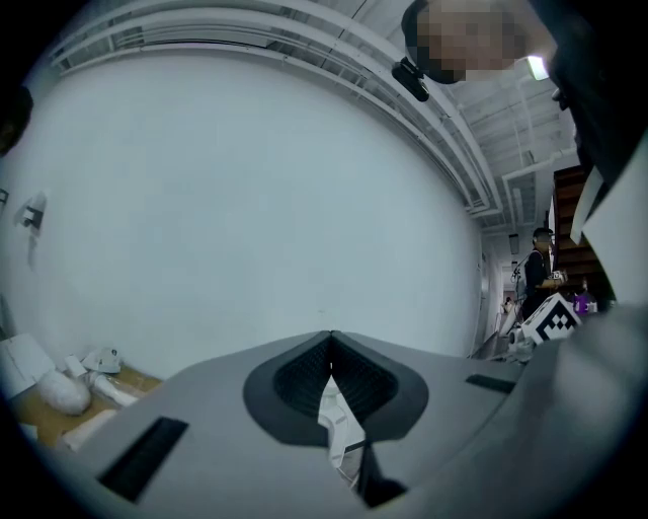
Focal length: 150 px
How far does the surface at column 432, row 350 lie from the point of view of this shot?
~96.9 centimeters.
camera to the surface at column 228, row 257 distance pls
~49.1 centimeters.
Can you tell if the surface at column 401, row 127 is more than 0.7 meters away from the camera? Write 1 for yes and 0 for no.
1
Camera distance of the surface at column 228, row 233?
~49.7 centimeters.
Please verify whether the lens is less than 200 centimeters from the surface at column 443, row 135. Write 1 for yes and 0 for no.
1
